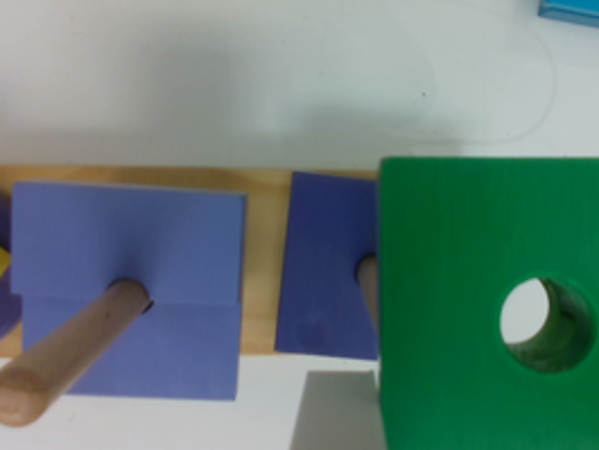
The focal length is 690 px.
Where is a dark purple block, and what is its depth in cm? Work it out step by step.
Position in the image: (324, 319)
Opposite edges: (325, 353), (342, 179)
Size in the image = sqrt((342 - 325)^2 + (353 - 179)^2) = 175 px
Actual size: about 7.6 cm
Depth = focal length * actual size / size in the image = 690 * 7.6 / 175 = 30.0 cm
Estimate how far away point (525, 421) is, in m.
0.104
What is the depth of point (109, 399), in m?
0.332
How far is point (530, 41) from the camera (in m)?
0.330
